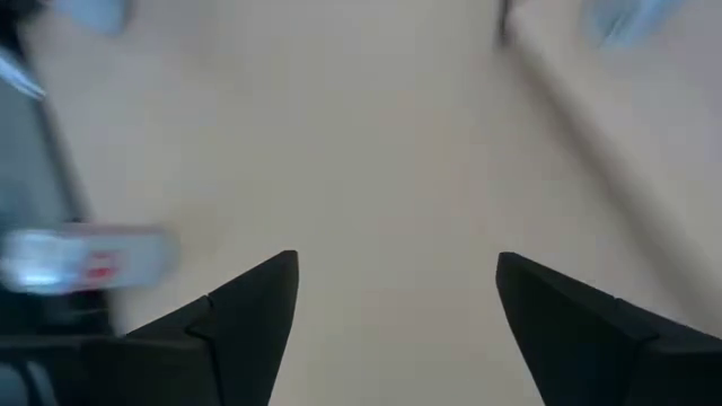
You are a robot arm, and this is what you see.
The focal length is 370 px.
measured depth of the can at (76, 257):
0.31m
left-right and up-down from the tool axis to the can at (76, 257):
left: 0.26m, then down: 0.10m
